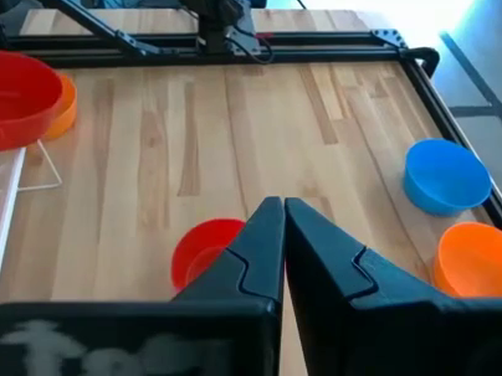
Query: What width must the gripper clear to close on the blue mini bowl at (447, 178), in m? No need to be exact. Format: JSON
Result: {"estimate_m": 0.12}
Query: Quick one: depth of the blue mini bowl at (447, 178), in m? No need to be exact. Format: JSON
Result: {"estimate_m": 0.60}
